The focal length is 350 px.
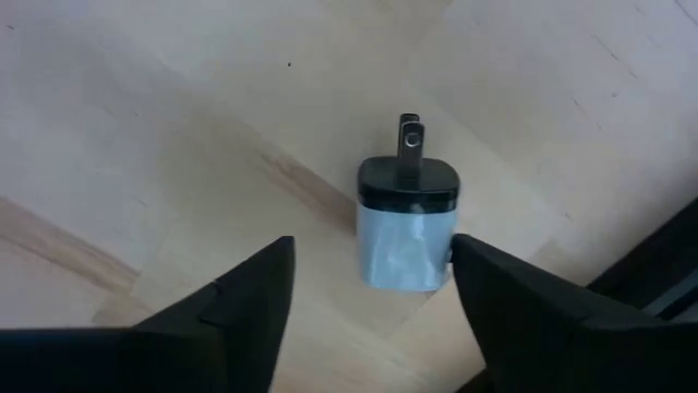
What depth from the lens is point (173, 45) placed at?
0.363 ft

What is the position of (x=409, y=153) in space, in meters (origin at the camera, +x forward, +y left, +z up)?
(0.108, -0.018, 0.013)

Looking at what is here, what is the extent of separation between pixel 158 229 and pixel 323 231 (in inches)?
2.48

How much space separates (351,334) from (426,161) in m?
0.09

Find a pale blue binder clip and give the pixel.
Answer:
[406,227]

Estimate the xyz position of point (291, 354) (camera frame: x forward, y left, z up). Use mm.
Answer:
(161, 26, -71)

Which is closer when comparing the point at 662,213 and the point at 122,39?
the point at 122,39

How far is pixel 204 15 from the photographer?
0.11 m

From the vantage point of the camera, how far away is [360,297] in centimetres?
15.0

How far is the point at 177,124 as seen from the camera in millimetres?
120

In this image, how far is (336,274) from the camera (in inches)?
5.71

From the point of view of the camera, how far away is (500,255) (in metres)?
0.09

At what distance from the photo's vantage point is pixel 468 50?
0.11m

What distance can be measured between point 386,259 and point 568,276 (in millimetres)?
89

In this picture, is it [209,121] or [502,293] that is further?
[209,121]

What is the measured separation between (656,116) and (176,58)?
164 millimetres

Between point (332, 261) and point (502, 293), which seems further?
point (332, 261)

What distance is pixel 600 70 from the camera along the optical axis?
0.12 m
